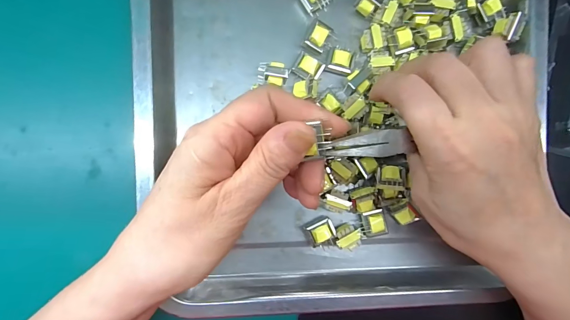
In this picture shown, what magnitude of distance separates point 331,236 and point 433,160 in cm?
9.9

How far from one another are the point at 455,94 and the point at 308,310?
0.168 meters

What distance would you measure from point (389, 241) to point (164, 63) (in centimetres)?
21.1

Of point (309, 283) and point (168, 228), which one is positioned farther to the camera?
point (309, 283)

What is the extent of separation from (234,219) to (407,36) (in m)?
0.182

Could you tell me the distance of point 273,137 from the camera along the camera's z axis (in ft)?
0.480

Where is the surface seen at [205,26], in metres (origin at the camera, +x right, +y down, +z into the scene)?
(-0.057, -0.096, 0.236)

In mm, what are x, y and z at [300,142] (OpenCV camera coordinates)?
(7, -8, 144)

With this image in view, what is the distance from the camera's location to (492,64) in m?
0.157

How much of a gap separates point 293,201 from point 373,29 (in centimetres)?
13.8

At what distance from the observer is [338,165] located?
227 millimetres

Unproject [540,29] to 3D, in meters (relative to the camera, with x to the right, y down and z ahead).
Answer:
(0.186, -0.095, 0.228)

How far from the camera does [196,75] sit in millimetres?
235

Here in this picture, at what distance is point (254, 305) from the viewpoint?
223 mm

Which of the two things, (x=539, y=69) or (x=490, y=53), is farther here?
(x=539, y=69)

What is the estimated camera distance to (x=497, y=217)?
16.3cm

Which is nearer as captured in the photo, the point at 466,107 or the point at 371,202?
the point at 466,107

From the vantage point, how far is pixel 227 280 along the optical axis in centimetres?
22.9

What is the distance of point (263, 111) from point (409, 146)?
7.9 cm

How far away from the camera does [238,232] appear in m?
0.148

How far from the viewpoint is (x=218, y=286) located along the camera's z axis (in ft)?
0.741
